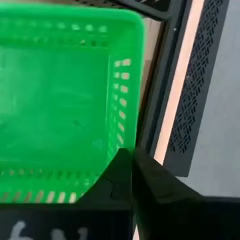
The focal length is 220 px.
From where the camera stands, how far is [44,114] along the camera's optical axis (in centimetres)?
17.8

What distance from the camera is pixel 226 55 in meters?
1.306

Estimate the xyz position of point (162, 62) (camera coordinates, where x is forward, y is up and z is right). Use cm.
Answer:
(22.7, 6.0, 4.4)

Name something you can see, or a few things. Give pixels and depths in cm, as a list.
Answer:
- dark perforated rail (193, 87): 58.4 cm

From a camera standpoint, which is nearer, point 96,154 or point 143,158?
point 143,158

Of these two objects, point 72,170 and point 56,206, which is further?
point 72,170

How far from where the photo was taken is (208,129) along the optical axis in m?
1.336

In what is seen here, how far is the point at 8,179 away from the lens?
6.64 inches

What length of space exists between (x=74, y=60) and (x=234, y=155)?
1.507 meters

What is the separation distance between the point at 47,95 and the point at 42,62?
27 mm

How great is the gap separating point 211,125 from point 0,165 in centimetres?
133.0

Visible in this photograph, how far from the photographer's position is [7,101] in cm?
17.4

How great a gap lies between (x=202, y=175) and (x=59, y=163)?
4.418 feet

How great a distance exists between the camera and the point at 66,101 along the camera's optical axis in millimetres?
176

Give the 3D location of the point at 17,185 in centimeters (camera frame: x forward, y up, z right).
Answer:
(16.2, -5.1, -8.0)

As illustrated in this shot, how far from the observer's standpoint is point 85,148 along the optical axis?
0.184 m

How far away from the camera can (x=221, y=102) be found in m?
1.341

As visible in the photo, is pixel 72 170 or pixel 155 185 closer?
pixel 155 185
